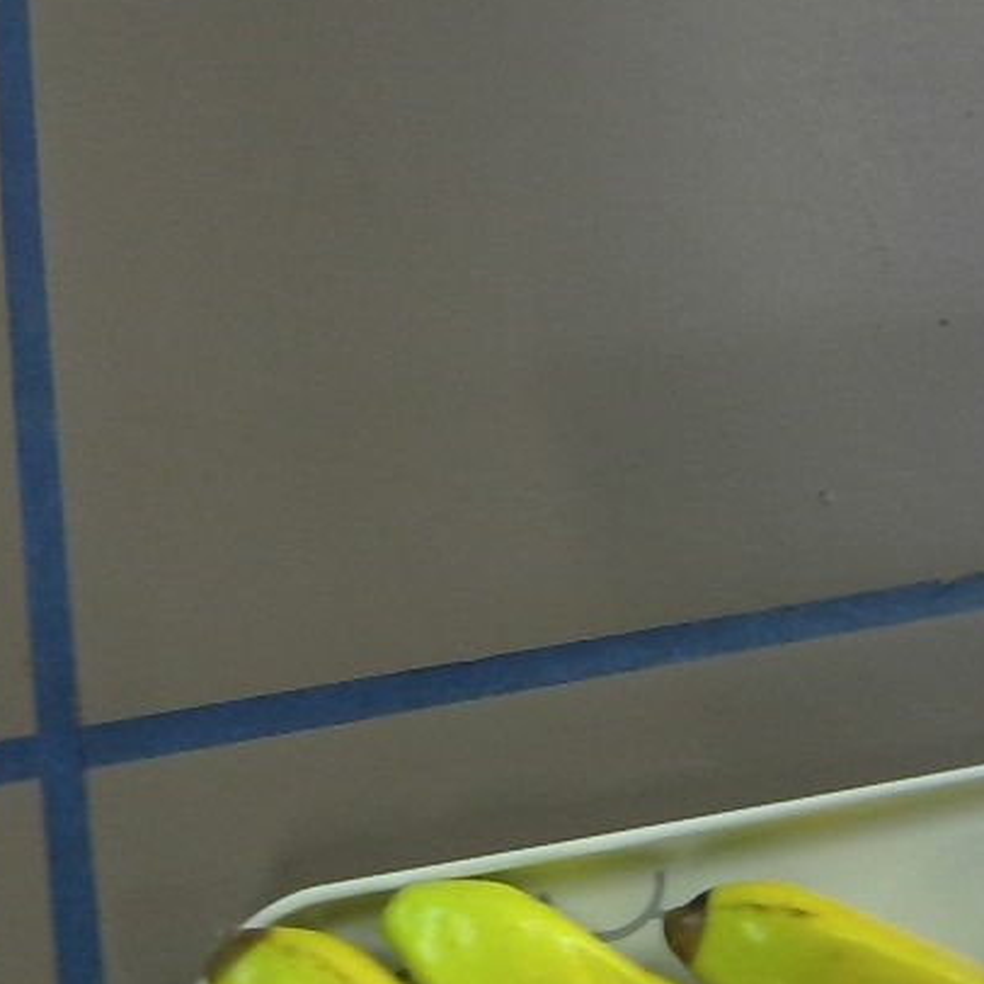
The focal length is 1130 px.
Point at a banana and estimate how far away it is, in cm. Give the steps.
Position in the image: (282, 956)
Edges: (214, 958), (372, 958)
Size in the image = 372 - 214 = 158 px
Actual size: about 3.3 cm
Distance from the camera = focal length * actual size / size in the image = 1130 * 3.3 / 158 = 23.6 cm
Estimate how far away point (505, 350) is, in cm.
31.6
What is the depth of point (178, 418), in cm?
29.3
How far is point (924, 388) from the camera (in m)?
0.335
